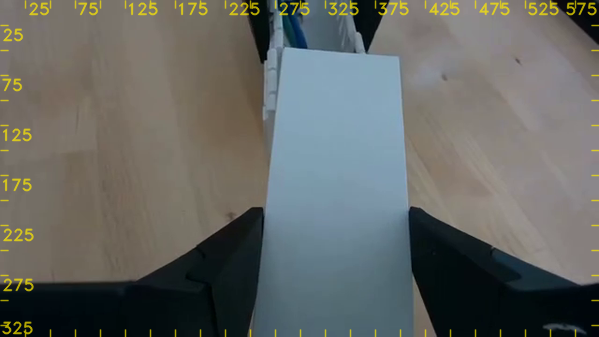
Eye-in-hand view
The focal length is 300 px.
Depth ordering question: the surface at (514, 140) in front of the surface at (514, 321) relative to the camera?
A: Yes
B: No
B: No
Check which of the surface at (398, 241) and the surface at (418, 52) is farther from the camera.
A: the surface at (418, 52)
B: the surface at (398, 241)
A: the surface at (418, 52)
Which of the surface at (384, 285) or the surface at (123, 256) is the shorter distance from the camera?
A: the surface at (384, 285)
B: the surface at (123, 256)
A: the surface at (384, 285)
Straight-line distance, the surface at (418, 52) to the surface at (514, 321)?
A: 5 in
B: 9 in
B: 9 in
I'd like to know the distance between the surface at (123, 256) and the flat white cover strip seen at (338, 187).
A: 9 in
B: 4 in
B: 4 in
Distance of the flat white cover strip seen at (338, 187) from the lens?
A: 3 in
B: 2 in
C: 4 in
C: 4 in
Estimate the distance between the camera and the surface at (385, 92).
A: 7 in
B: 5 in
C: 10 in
B: 5 in
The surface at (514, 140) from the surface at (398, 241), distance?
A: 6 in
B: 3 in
A: 6 in
